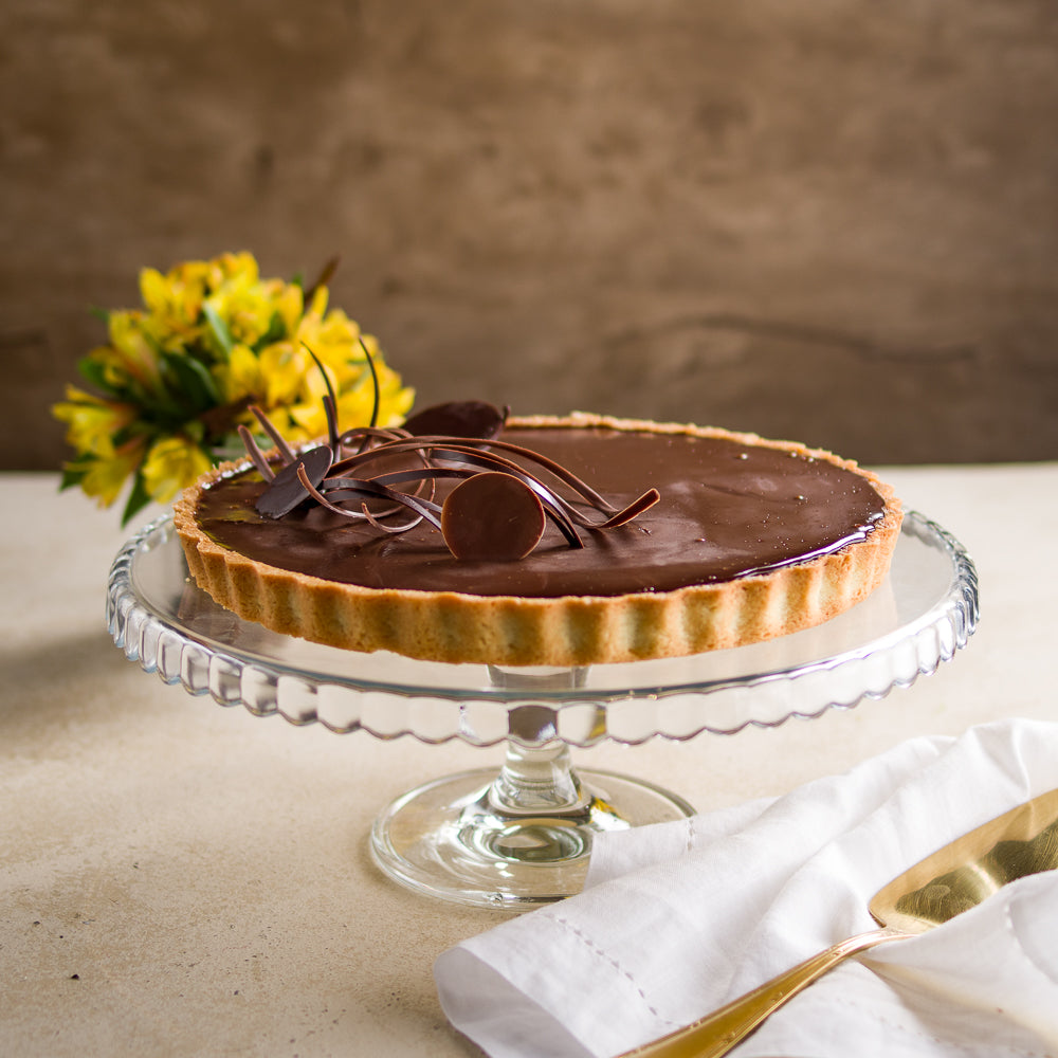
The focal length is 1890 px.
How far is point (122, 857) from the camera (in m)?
0.733
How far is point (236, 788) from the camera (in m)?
0.796
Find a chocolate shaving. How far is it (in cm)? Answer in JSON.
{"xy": [439, 452], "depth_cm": 72.2}
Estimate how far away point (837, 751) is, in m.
0.834
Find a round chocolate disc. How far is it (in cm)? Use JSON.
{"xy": [492, 518], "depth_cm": 66.7}
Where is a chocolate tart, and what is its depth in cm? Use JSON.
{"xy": [560, 594], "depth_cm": 64.4}
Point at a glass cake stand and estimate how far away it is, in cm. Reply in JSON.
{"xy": [539, 709], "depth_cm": 68.3}
